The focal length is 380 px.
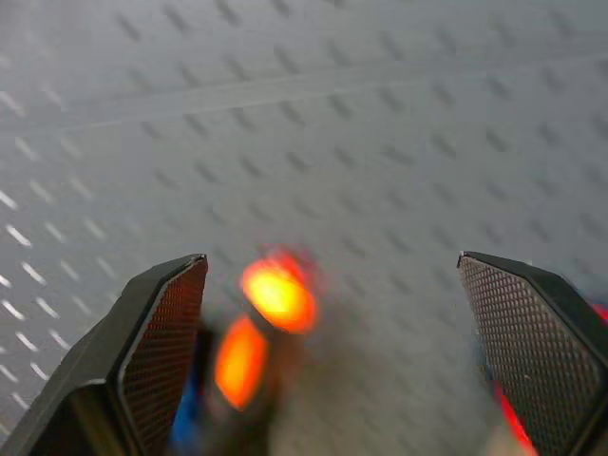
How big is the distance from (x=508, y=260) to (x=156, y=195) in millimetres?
177

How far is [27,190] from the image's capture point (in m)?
0.215

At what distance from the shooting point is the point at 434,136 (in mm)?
180

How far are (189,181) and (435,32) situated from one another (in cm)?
14.0

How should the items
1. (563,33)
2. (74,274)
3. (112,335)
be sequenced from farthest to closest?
(74,274) → (563,33) → (112,335)

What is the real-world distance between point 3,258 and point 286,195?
187 mm

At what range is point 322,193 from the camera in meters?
0.196

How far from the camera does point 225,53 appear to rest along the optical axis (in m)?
0.179

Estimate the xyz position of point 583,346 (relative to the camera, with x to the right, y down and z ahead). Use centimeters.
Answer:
(4.6, 1.9, 6.1)

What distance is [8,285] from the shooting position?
0.239 m

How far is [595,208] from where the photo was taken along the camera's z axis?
184mm

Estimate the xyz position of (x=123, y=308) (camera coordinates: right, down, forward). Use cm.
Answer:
(-3.4, 1.5, 6.9)

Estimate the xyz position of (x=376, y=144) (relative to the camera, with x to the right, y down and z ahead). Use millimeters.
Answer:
(36, -42, 185)

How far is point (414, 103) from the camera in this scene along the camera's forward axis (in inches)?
6.93

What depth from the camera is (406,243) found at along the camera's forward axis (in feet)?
0.659

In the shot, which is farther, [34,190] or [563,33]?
[34,190]

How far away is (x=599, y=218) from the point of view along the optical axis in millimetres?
186

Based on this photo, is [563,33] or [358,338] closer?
[563,33]

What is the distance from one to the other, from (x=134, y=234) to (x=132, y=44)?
10.1 centimetres

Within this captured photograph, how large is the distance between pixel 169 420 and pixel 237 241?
0.141m

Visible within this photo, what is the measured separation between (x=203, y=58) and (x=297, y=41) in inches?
1.83

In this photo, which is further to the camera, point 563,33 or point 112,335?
point 563,33

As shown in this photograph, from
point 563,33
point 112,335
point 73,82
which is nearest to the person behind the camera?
point 112,335
